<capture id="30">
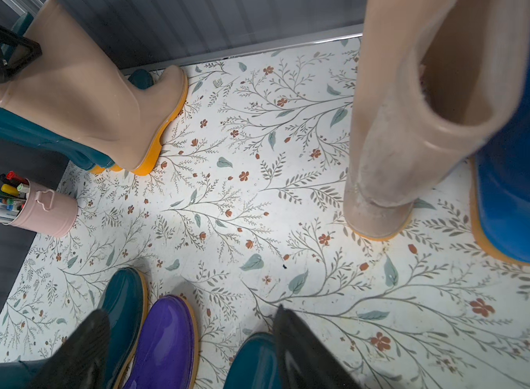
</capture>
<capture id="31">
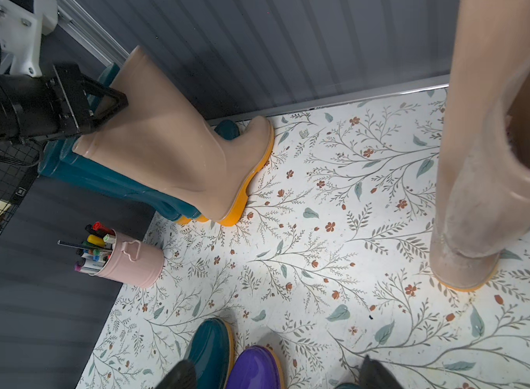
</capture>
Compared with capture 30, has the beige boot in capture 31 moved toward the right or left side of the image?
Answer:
right
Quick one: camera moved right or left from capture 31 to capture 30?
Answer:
right
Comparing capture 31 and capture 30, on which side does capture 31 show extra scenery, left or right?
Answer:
left
